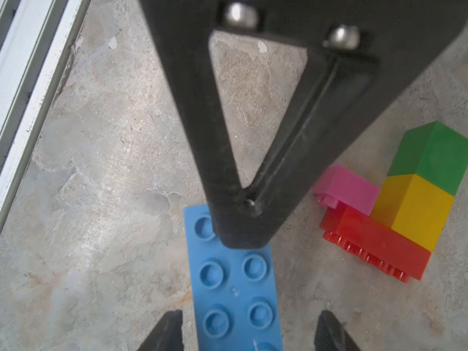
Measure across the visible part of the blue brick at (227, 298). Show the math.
Actual span: about 3.0 cm
Edge pixels: (193, 302), (276, 293)
Span in the image = sqrt((276 - 193)^2 + (302 - 293)^2) = 83 px
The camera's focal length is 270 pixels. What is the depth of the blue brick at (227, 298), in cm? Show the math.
Depth = focal length * actual span / span in the image = 270 * 3.0 / 83 = 9.8 cm
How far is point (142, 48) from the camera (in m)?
0.207
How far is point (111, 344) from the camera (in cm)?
18.7
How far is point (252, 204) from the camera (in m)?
0.087
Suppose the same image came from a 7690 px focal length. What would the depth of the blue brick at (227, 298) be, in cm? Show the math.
Depth = focal length * actual span / span in the image = 7690 * 3.0 / 83 = 278.0 cm
